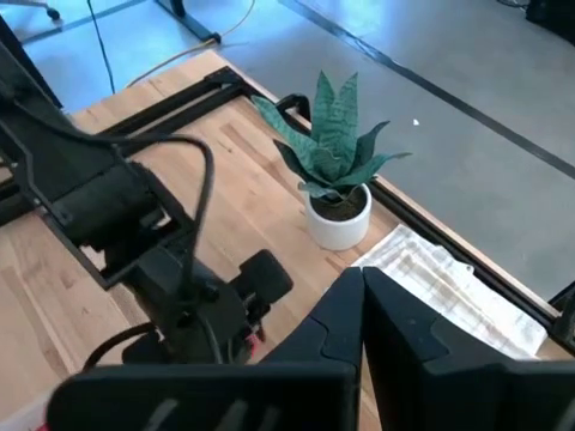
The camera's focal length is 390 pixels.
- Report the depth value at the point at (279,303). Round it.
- Its depth is about 0.56 meters.
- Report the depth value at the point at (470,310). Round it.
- Its depth is about 0.50 meters.
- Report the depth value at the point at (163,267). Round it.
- Its depth is about 0.30 meters.
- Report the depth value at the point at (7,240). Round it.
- Its depth is about 0.67 meters.
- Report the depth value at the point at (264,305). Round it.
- Its depth is about 0.42 meters.
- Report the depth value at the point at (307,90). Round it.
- Its depth is about 2.21 meters.
